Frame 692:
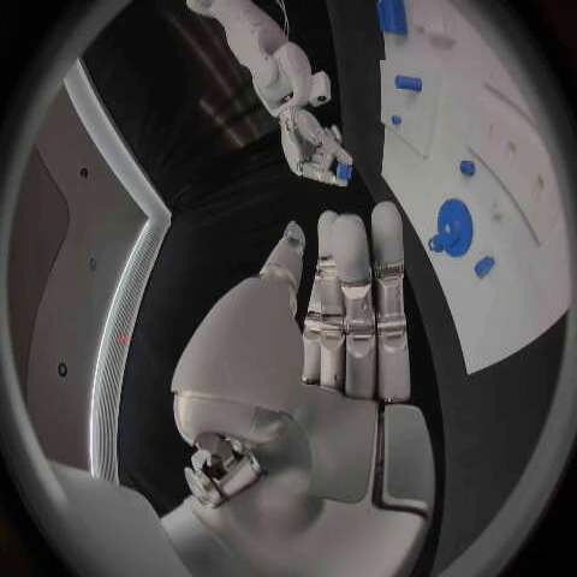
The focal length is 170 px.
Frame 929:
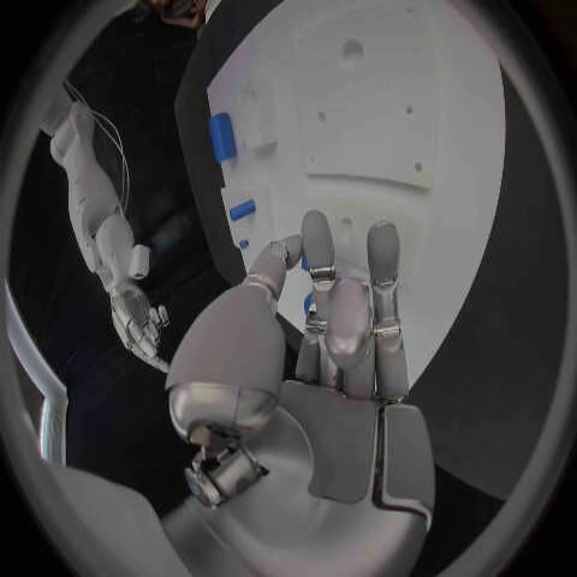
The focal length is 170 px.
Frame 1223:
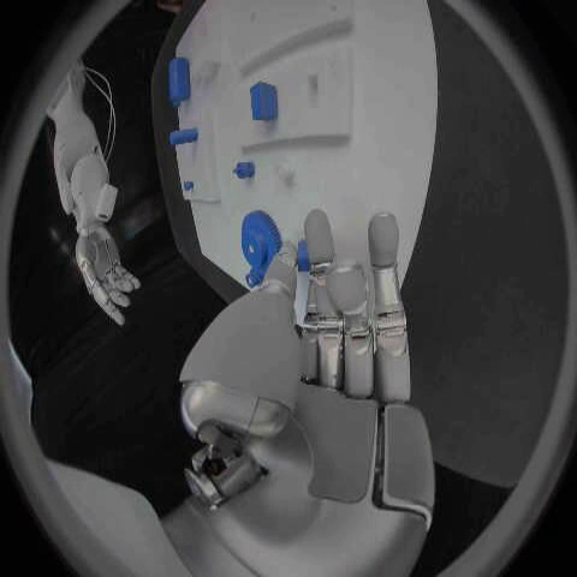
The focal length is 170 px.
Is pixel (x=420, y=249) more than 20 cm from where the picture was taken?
no

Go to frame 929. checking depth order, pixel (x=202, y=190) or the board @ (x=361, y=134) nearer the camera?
the board @ (x=361, y=134)

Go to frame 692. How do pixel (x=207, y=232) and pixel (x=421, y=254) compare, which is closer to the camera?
pixel (x=421, y=254)

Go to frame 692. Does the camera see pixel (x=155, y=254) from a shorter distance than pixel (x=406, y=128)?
no

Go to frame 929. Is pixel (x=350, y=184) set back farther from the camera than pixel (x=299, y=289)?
no

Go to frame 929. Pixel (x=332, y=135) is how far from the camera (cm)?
about 10.7 cm

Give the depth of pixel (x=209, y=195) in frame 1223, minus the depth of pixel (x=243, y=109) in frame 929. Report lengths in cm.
6.4 cm

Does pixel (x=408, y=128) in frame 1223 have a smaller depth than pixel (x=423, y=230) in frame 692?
yes

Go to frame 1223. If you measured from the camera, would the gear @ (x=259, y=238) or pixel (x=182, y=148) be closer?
the gear @ (x=259, y=238)

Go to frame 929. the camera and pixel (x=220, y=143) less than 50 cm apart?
yes

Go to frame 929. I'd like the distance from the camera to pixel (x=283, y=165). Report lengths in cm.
about 16.4 cm

